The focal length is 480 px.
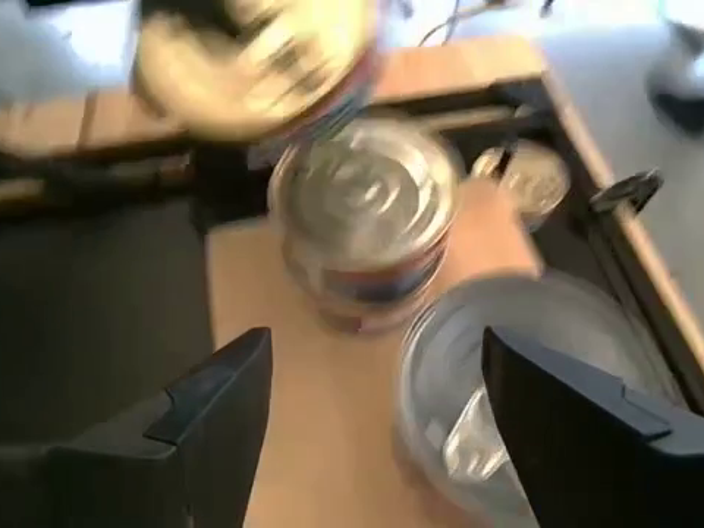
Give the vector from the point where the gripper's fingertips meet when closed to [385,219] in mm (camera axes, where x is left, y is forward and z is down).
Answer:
(-8, 106, -39)

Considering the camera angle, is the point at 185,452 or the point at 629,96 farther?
the point at 629,96

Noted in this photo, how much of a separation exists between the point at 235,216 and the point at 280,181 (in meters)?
0.284

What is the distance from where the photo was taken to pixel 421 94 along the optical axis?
1.853 ft

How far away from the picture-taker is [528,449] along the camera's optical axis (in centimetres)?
8.7

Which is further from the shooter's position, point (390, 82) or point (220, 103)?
point (390, 82)

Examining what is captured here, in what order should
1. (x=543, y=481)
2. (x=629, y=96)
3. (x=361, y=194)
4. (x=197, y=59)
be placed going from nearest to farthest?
(x=543, y=481)
(x=197, y=59)
(x=361, y=194)
(x=629, y=96)

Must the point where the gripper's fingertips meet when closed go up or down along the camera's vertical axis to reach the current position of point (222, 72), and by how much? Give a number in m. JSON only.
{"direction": "up", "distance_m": 0.087}

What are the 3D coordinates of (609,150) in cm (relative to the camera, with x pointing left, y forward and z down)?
(-88.4, 165.8, -39.1)

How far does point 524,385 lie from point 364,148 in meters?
0.166

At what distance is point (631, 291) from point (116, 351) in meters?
0.474

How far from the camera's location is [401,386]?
0.582 ft

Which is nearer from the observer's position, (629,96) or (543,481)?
(543,481)

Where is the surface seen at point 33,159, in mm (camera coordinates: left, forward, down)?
(311, 451, -102)

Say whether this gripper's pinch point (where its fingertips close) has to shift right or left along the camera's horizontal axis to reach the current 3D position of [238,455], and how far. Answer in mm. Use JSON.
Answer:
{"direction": "left", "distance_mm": 26}

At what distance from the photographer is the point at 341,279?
0.718 ft

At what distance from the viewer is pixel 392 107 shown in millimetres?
557

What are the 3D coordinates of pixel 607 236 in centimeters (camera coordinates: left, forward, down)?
(-24.6, 46.4, -2.6)

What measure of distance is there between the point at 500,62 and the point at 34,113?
1.943 feet

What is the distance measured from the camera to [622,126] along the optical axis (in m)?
1.714

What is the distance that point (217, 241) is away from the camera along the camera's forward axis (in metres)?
0.306

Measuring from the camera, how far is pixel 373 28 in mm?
176

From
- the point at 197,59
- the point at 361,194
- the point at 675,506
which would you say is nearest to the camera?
the point at 675,506

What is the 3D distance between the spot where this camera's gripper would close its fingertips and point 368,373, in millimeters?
159

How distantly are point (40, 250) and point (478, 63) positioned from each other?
1.824ft

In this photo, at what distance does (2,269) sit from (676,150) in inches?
75.97

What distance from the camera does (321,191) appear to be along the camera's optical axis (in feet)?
0.732
